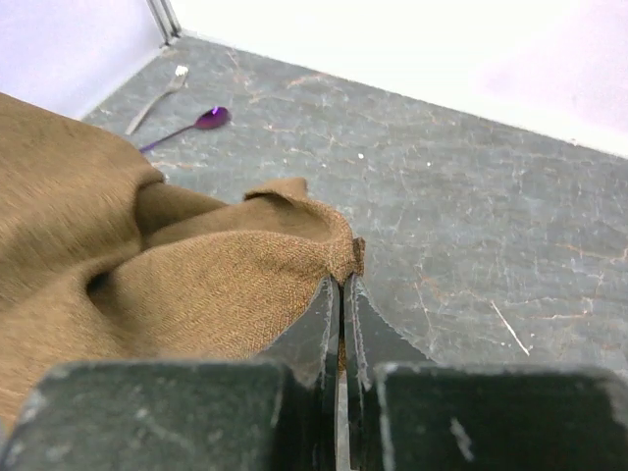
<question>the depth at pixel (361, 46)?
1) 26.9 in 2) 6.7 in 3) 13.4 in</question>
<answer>1) 26.9 in</answer>
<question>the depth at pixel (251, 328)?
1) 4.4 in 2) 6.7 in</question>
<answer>2) 6.7 in</answer>
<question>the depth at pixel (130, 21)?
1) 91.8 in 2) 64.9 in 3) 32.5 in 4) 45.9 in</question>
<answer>3) 32.5 in</answer>
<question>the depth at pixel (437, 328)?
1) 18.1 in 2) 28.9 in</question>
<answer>1) 18.1 in</answer>
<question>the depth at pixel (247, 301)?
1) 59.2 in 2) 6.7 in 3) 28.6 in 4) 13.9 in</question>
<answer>2) 6.7 in</answer>
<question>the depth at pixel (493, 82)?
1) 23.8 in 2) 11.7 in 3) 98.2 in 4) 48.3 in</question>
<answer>1) 23.8 in</answer>
